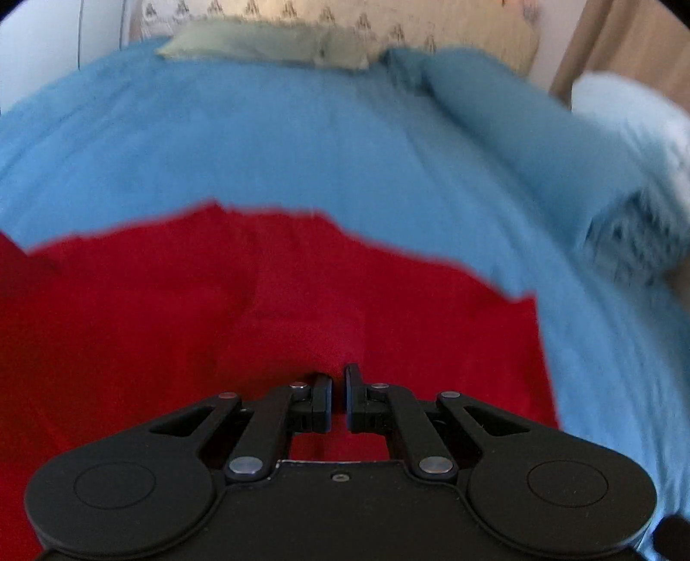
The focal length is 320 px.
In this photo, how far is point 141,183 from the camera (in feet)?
0.857

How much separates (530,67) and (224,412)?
1.699m

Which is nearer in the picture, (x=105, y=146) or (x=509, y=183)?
(x=105, y=146)

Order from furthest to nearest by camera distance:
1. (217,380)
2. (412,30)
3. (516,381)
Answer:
1. (412,30)
2. (516,381)
3. (217,380)

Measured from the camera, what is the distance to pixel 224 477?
2.21 inches

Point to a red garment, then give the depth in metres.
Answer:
(301, 294), 0.211 metres

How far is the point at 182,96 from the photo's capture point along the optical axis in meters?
0.431

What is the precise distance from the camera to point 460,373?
7.99 inches

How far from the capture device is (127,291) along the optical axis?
0.593 feet

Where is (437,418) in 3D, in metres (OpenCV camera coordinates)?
(0.028, 0.037, 0.090)

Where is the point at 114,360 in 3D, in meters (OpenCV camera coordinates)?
(-0.135, 0.036, 0.149)

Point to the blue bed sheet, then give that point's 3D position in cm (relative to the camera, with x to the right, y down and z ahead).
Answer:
[280,143], at (-8.2, -19.8, 36.9)

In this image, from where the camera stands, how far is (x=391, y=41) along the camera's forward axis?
3.236 feet

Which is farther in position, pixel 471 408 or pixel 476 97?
pixel 476 97

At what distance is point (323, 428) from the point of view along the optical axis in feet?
0.333

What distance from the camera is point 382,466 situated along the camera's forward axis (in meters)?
0.062

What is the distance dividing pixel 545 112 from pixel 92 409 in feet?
2.366

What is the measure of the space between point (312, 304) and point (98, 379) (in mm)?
145

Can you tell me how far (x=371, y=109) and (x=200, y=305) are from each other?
54.1 cm
